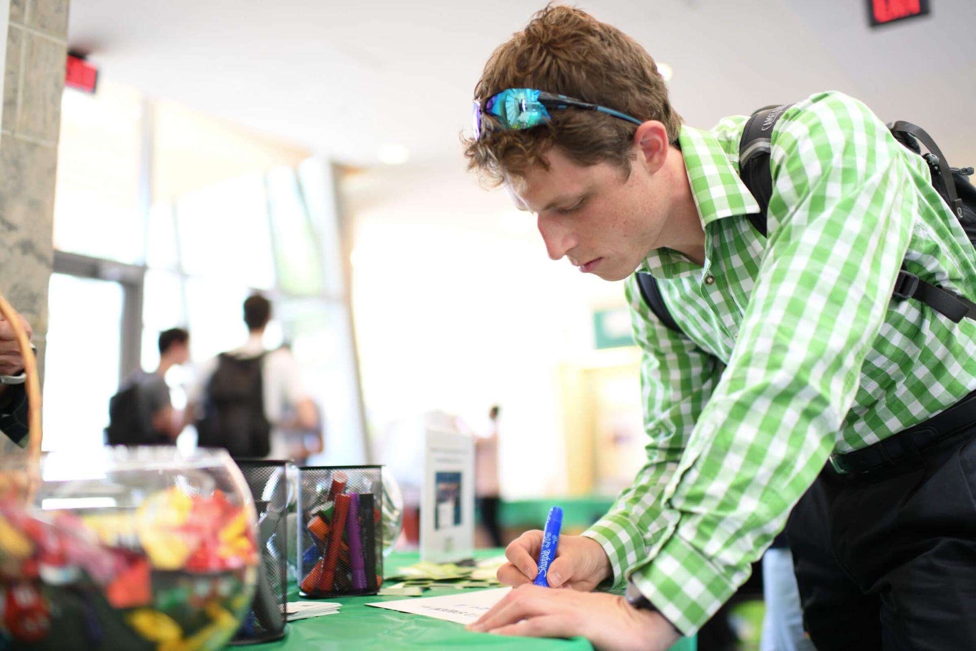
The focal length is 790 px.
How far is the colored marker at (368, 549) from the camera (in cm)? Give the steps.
Opposite edges: (365, 493), (369, 592)
Real size across the line of sight ~ 14.2 cm
Size in pixels = sqrt((369 - 365)**2 + (592 - 493)**2) = 99 px
Depth = focal length * real size / size in pixels = 790 * 14.2 / 99 = 113.3 cm
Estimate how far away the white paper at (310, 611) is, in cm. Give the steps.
Opposite edges: (286, 612), (341, 606)
Real size across the line of sight ~ 6.9 cm
Size in pixels = sqrt((341 - 286)**2 + (612 - 606)**2) = 55 px
Depth = focal length * real size / size in pixels = 790 * 6.9 / 55 = 99.1 cm
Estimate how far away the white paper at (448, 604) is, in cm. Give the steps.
Opposite edges: (368, 605), (512, 588)
Real size across the line of sight ~ 18.3 cm
Size in pixels = sqrt((512 - 368)**2 + (605 - 588)**2) = 145 px
Depth = focal length * real size / size in pixels = 790 * 18.3 / 145 = 99.7 cm
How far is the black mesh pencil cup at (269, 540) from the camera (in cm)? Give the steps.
Opposite edges: (264, 460), (259, 643)
Real size across the line of sight ~ 22.4 cm
Size in pixels = sqrt((264 - 259)**2 + (643 - 460)**2) = 183 px
Depth = focal length * real size / size in pixels = 790 * 22.4 / 183 = 96.7 cm
